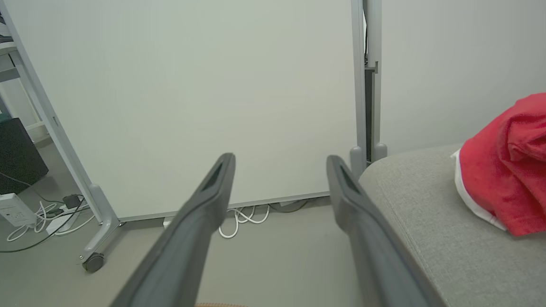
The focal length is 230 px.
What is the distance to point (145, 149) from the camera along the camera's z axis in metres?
0.800

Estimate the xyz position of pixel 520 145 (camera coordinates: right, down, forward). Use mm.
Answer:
(244, -8, 209)

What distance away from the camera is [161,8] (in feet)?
2.015

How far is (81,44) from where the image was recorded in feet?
2.177

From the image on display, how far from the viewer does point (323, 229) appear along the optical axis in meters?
0.790

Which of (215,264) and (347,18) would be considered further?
(215,264)

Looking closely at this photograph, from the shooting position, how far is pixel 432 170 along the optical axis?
1.235ft

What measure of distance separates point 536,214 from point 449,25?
0.587 metres

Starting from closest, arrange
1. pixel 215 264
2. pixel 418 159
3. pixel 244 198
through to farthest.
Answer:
pixel 418 159, pixel 215 264, pixel 244 198

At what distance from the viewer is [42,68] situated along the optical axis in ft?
2.286

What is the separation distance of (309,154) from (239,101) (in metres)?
0.287

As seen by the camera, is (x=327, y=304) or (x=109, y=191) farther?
(x=109, y=191)

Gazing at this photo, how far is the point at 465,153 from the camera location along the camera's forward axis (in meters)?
0.280

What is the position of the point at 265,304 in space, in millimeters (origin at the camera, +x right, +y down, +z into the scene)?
(-19, 391, 600)

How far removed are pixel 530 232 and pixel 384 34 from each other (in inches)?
22.28

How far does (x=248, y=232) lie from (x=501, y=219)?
73.0cm

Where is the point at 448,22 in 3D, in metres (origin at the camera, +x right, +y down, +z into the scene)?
(0.470, -0.352, 0.581)

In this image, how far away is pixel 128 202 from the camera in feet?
2.969

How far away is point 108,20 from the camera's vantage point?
63.3 centimetres

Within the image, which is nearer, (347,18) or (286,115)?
(347,18)

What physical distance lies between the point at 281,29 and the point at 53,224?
1.351 metres

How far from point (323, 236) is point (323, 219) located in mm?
77

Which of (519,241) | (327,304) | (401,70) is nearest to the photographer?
(519,241)
